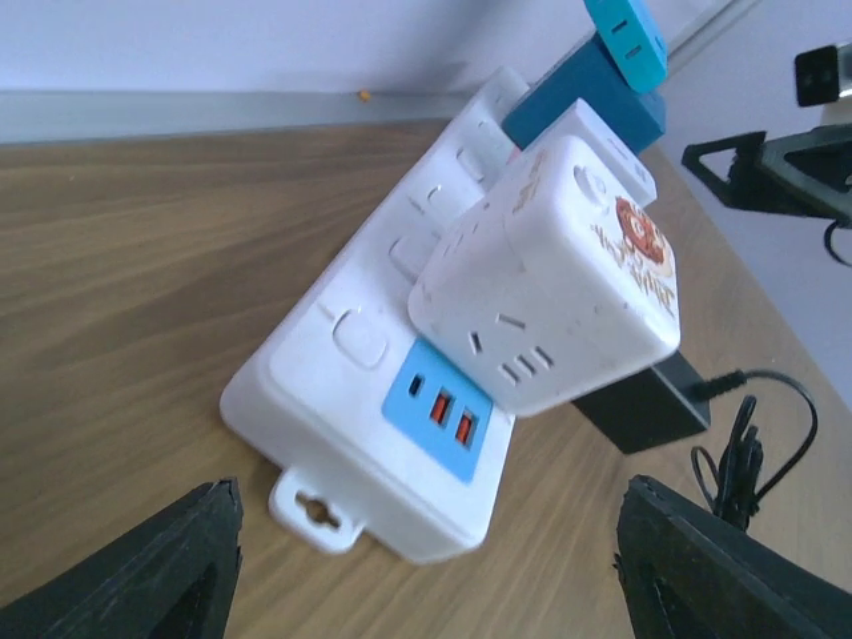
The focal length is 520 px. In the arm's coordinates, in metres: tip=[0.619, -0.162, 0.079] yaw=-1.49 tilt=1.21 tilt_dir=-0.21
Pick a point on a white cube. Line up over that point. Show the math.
White cube: pixel (553, 280)
Going straight down, the gripper lands at: (289, 574)
Error right in the picture ≈ 0.025 m
Error up in the picture ≈ 0.056 m
Picture right, in the arm's axes = (cos(yaw), sin(yaw)) = (cos(-1.49), sin(-1.49)) = (0.081, -0.997)
Picture up, in the arm's axes = (-sin(yaw), cos(yaw)) = (0.997, 0.081)
Move = error right × picture right + error up × picture up = 0.025 × (0.081, -0.997) + 0.056 × (0.997, 0.081) = (0.058, -0.020) m
Goal = tip + move = (0.619, -0.162) + (0.058, -0.020) = (0.677, -0.182) m
Length of the move = √(0.058² + (-0.020)²) = 0.061 m
Lined up to begin with (within 0.02 m)? 0.061 ≥ 0.02, so no
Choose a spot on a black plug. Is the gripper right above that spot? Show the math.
Black plug: pixel (646, 400)
Going straight down, the gripper lands at: (289, 574)
Error right in the picture ≈ 0.094 m
Error up in the picture ≈ 0.057 m
Picture right, in the arm's axes = (cos(yaw), sin(yaw)) = (cos(-1.49), sin(-1.49)) = (0.081, -0.997)
Picture up, in the arm's axes = (-sin(yaw), cos(yaw)) = (0.997, 0.081)
Move = error right × picture right + error up × picture up = 0.094 × (0.081, -0.997) + 0.057 × (0.997, 0.081) = (0.064, -0.089) m
Goal = tip + move = (0.619, -0.162) + (0.064, -0.089) = (0.683, -0.251) m
Length of the move = √(0.064² + (-0.089)²) = 0.110 m
Lined up (within 0.02 m)? 0.110 ≥ 0.02, so no
